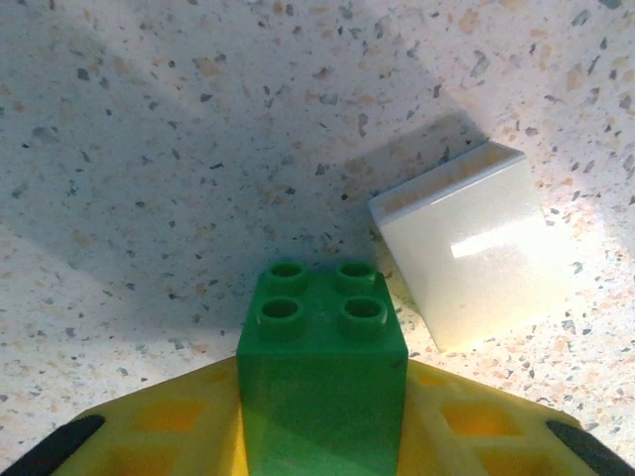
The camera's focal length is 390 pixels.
(1) What's the camera depth reading for the green four-stud brick at x=322, y=347?
Solution: About 7.2 cm
(2) Could you estimate how far the speckled table at x=149, y=149 is from the camera?
Solution: About 8.8 cm
(3) Along the viewing direction, how far away is the white brick at x=471, y=253?
Solution: About 8.1 cm
(4) Pixel x=540, y=35 — depth?
Solution: About 7.9 cm
